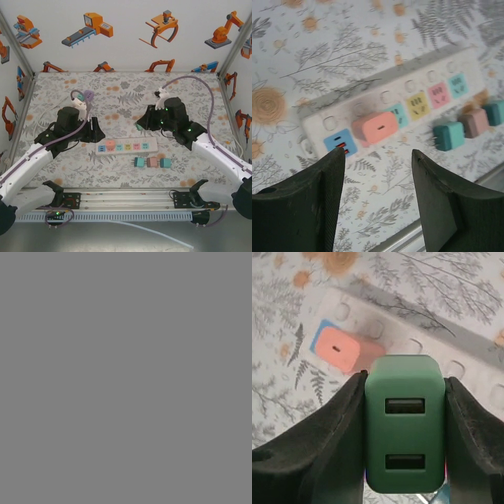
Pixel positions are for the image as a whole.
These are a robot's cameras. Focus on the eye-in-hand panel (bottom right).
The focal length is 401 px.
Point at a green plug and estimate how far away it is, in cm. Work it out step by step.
Location: (404, 436)
Endpoints: (405, 355), (405, 493)
Size in the image = 493 - 355 = 138 px
Actual size ≈ 4.4 cm
Distance = focal length * actual size / size in the image = 401 * 4.4 / 138 = 12.8 cm
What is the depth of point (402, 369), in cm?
12.7
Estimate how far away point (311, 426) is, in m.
0.093
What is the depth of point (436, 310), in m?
0.366
